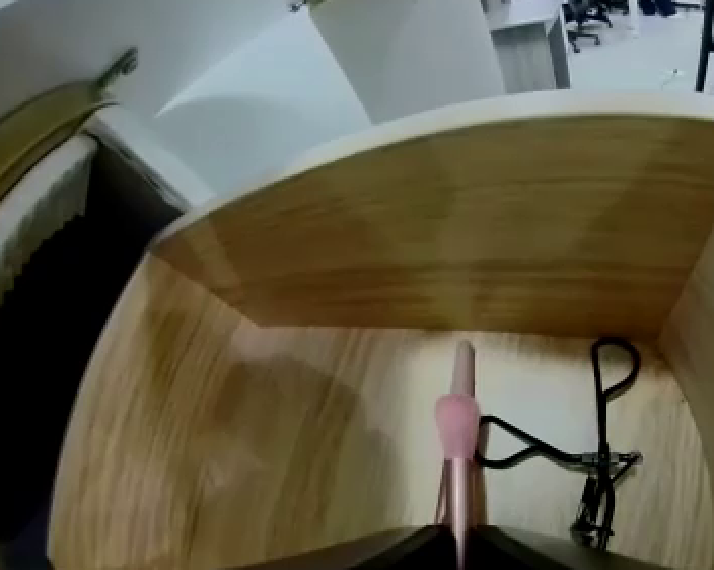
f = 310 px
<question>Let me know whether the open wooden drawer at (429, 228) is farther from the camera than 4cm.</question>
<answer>Yes.</answer>
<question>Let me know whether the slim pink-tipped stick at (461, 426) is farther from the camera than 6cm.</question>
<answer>Yes.</answer>
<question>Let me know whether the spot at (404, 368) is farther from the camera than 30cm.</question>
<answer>No.</answer>
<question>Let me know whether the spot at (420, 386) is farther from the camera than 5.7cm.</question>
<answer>Yes.</answer>
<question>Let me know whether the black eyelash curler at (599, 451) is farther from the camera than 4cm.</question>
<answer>Yes.</answer>
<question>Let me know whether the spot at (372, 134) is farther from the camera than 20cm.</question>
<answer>No.</answer>
